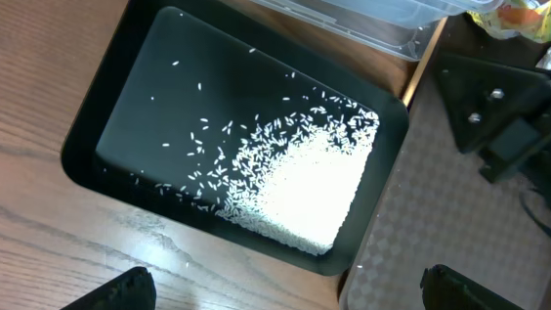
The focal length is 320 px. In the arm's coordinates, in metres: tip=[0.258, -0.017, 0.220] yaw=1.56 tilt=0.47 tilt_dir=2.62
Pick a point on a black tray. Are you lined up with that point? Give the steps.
Black tray: pixel (99, 158)
Where the gripper would land: (229, 192)
Error right in the picture ~ -0.119 m
Error up in the picture ~ 0.033 m
Picture right, in the arm's axes = (cos(yaw), sin(yaw)) = (cos(1.56), sin(1.56)) = (0.011, 1.000)
Picture up, in the arm's axes = (-sin(yaw), cos(yaw)) = (-1.000, 0.011)
Move = error right * picture right + error up * picture up = -0.119 * (0.011, 1.000) + 0.033 * (-1.000, 0.011) = (-0.034, -0.119) m
Goal = tip + move = (0.258, -0.017) + (-0.034, -0.119) = (0.224, -0.136) m
Distance to move = sqrt((-0.034)**2 + (-0.119)**2) = 0.124 m
Lined up (within 0.02 m)? 0.124 >= 0.02, so no
